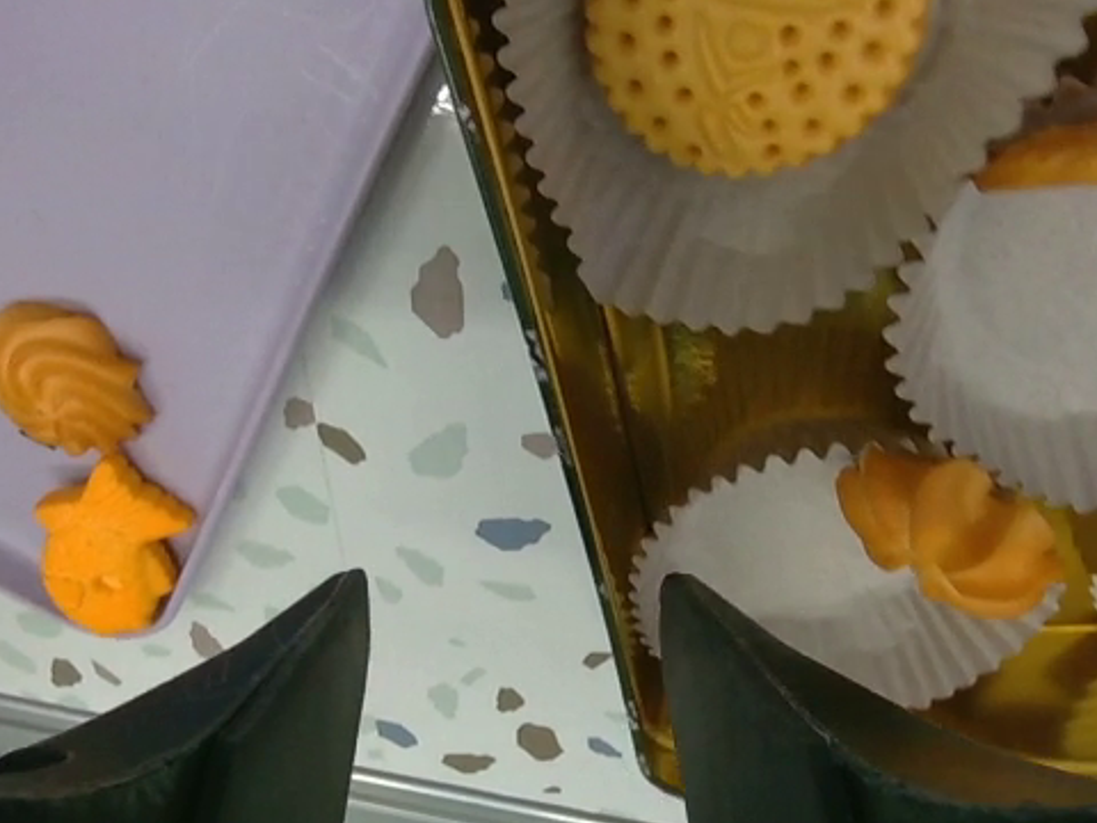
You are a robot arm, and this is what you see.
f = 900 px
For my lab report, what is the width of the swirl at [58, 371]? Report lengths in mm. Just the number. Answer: 40
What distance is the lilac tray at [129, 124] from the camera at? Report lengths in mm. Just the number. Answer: 176
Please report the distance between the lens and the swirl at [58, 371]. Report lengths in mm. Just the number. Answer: 208
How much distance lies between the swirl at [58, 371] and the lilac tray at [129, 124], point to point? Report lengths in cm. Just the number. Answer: 6.3
